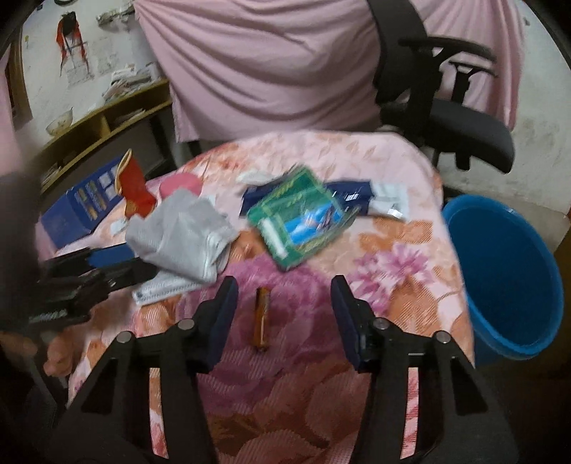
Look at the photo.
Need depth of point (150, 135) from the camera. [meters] 1.242 meters
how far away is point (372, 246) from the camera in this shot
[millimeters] 152 millimeters
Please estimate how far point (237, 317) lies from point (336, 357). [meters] 0.066 meters
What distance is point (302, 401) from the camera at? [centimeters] 8.8 centimeters
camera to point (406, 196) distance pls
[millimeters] 176 millimeters
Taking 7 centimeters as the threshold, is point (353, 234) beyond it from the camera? yes
